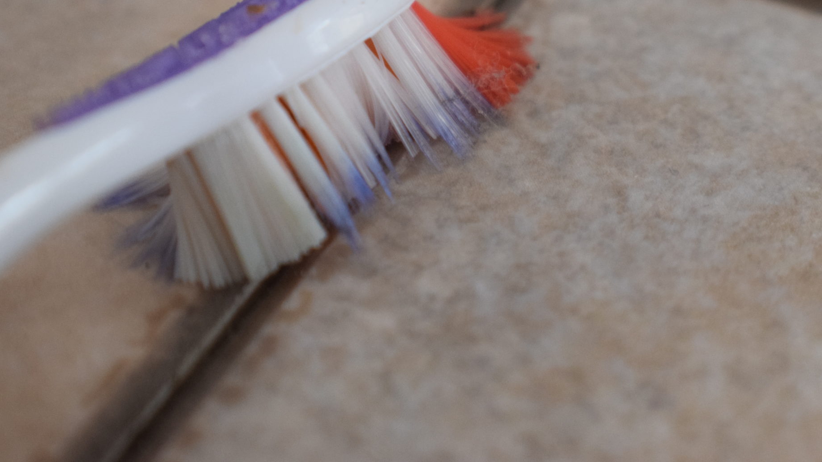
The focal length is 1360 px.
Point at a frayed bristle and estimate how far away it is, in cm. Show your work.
Location: (322, 149)
Edge pixels: (139, 259), (518, 36)
Span in pixels = √((518 − 139)² + (259 − 36)²) = 440 px
Actual span ≈ 2.9 cm
Distance from the camera = focal length × actual span ÷ span in pixels = 1360 × 2.9 ÷ 440 = 9.0 cm
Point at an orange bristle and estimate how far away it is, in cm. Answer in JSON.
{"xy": [483, 52], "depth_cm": 9.7}
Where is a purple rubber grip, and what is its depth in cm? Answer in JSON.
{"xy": [227, 27], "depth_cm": 8.4}
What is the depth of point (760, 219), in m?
0.089
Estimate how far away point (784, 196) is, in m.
0.090
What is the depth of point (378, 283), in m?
0.086
